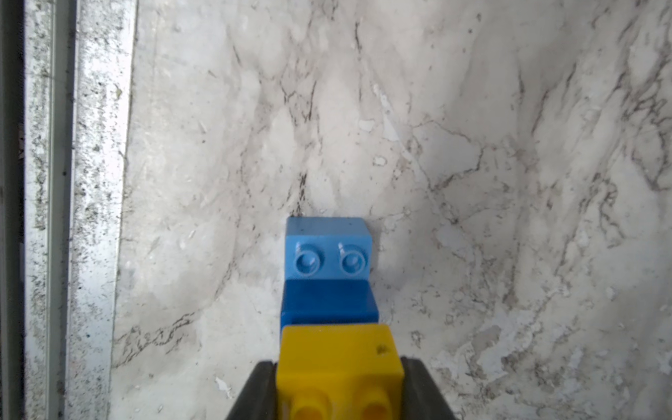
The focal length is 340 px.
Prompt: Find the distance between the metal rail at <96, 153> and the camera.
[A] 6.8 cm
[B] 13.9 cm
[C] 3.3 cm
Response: B

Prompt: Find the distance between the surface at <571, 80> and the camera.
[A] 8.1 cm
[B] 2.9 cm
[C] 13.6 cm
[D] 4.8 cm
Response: C

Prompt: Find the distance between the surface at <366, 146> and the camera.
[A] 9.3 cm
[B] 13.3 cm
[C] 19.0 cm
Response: B

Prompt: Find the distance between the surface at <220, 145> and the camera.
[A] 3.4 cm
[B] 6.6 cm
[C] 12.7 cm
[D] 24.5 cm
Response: C

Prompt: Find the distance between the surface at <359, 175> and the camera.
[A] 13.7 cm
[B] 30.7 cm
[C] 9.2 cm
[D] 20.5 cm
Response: A

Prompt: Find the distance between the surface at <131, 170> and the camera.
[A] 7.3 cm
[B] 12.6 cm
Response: B

